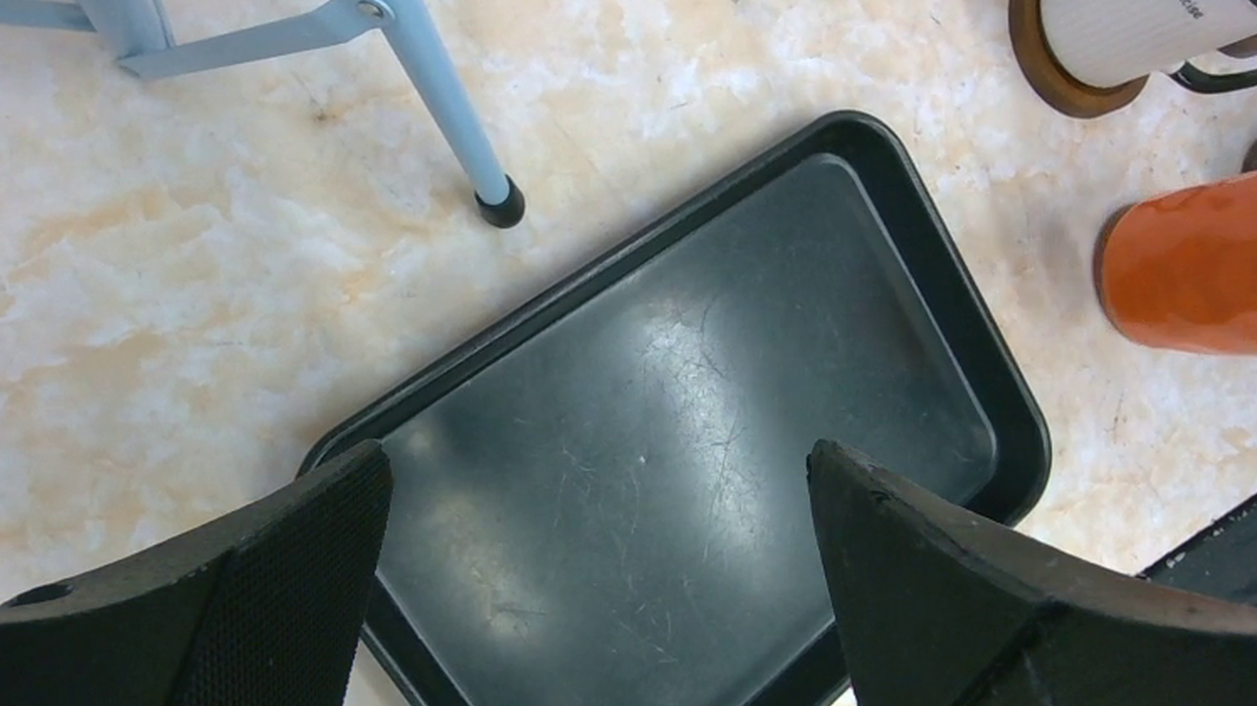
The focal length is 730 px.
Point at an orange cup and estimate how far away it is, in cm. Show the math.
Pixel: (1197, 249)
Opposite edges: (1196, 187), (1196, 352)
Apparent size = 352 - 187 = 165 px
Physical size ~ 8.7 cm
Depth = focal length * physical size / apparent size = 730 * 8.7 / 165 = 38.5 cm
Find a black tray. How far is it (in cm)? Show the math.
Pixel: (599, 631)
Opposite edges: (563, 283), (830, 700)
Apparent size = sqrt((830 - 563)**2 + (700 - 283)**2) = 495 px
Physical size ~ 23.9 cm
Depth = focal length * physical size / apparent size = 730 * 23.9 / 495 = 35.2 cm
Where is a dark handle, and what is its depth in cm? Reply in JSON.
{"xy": [1202, 81], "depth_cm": 41.5}
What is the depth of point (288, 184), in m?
0.300
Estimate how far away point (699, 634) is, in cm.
35.2
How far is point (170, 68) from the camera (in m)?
0.240
